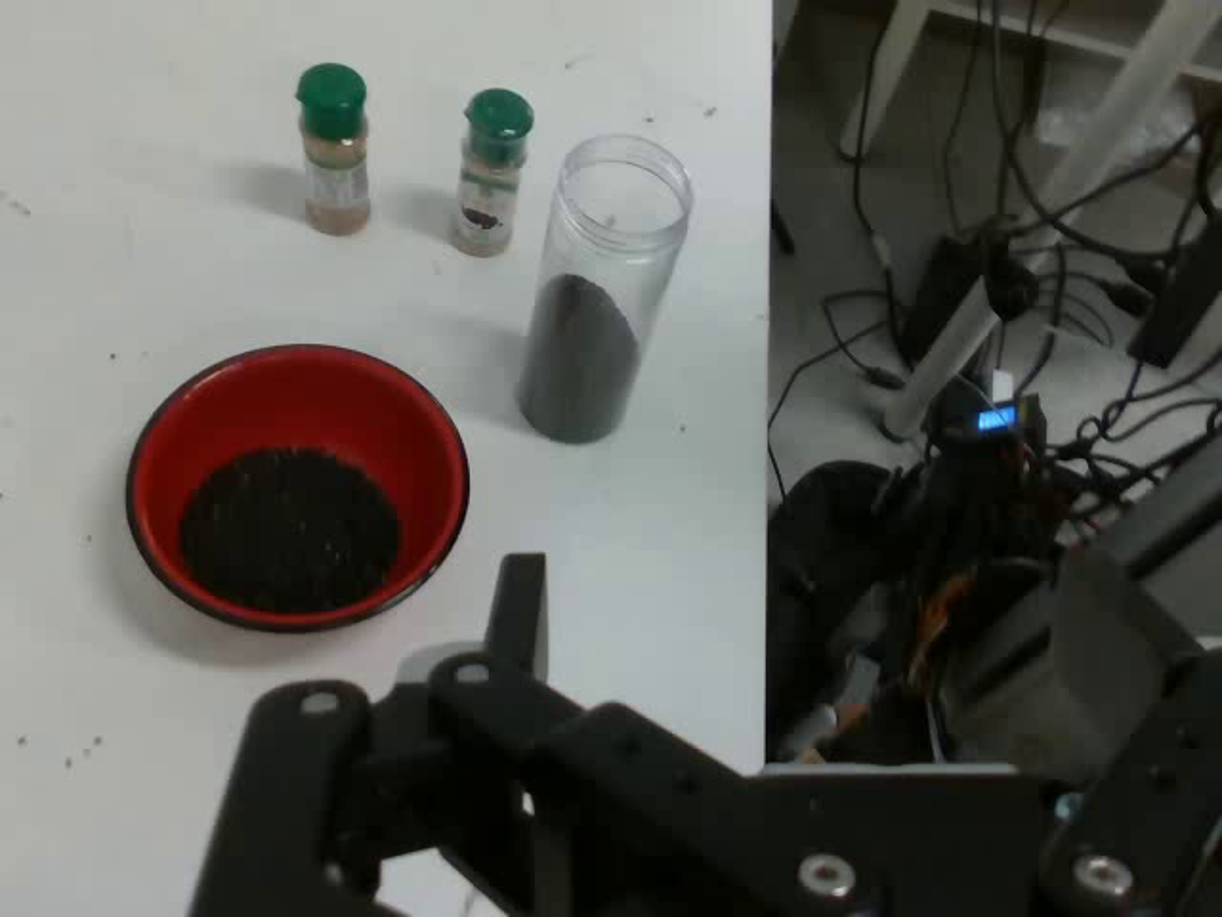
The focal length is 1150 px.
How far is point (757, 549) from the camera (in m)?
0.643
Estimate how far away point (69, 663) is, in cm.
54.8
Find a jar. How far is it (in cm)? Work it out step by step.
Location: (621, 205)
Edges: (539, 277), (661, 301)
Apparent size = sqrt((661 - 539)^2 + (301 - 277)^2) = 124 px
Actual size ≈ 6.0 cm
Distance from the camera = focal length * actual size / apparent size = 1150 * 6.0 / 124 = 55.6 cm
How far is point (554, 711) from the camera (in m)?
0.133
